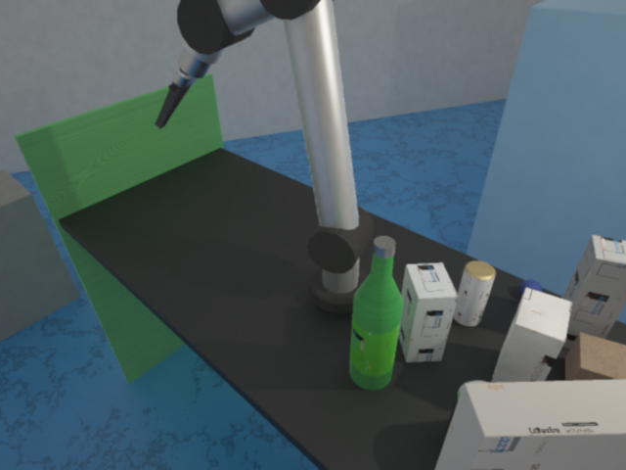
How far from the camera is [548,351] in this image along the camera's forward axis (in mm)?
668

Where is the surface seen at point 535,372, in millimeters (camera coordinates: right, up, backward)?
(349, -217, -702)

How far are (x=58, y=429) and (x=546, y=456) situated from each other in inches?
66.79

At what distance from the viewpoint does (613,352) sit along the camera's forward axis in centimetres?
74.1

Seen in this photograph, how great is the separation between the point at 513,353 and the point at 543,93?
3.713ft

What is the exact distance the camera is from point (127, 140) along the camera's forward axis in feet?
4.179

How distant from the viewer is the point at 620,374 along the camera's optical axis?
0.709m

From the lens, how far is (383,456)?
673 mm

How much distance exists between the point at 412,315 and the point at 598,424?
0.370m

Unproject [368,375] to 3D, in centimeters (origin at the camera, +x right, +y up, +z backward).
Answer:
(9.3, -24.0, -74.2)

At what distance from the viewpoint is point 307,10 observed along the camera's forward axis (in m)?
0.591

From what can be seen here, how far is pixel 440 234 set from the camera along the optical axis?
2.458 meters

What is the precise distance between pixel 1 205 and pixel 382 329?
1697 mm

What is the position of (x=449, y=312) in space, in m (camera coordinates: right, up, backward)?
(0.227, -0.130, -0.736)

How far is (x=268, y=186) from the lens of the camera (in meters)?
1.332

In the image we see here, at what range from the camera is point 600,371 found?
71.3cm

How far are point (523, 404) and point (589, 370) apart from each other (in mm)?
400
